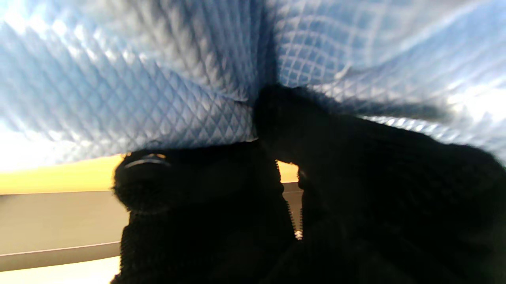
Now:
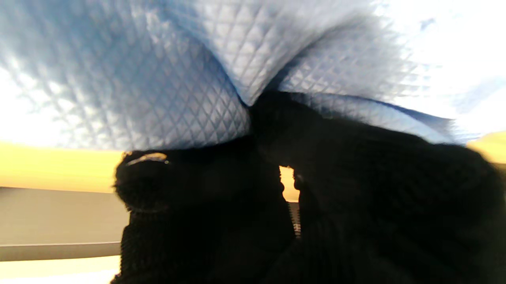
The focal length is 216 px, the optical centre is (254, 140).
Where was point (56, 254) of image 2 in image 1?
[56, 260]
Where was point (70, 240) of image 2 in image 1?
[69, 243]
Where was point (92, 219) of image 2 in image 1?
[89, 220]
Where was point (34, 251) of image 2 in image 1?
[34, 259]
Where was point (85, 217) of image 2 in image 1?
[82, 219]
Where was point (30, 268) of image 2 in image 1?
[30, 277]
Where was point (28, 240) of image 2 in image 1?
[27, 247]
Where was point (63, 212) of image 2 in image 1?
[59, 215]
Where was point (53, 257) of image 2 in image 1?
[54, 263]
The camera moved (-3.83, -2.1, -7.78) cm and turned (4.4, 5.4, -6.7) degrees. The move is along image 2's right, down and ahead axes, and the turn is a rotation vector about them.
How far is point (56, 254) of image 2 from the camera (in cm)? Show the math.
Match in image 1: (56, 260)
Lens distortion: small
With the camera's turn undone = (56, 260) rotated by (-4.4, -5.4, 6.7) degrees = (-12, 268)
Parallax in x = -12 − 56 = -68 px
Pixels from centre = -12 − 254 = -266 px
Depth = (focal length × move right − pixels from centre × move ahead) ÷ parallax = (216 × (-3.83) − (-266) × (-7.78)) ÷ (-68) = (-827.28 − 2069.48) ÷ (-68) = -2896.76 ÷ (-68) = 42.6 cm
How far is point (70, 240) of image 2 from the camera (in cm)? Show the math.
Match in image 1: (69, 243)
Lens distortion: small
With the camera's turn undone = (69, 243) rotated by (-4.4, -5.4, 6.7) degrees = (8, 248)
Parallax in x = 8 − 70 = -62 px
Pixels from centre = 8 − 254 = -246 px
Depth = (focal length × move right − pixels from centre × move ahead) ÷ parallax = (216 × (-3.83) − (-246) × (-7.78)) ÷ (-62) = (-827.28 − 1913.88) ÷ (-62) = -2741.16 ÷ (-62) = 44.2 cm
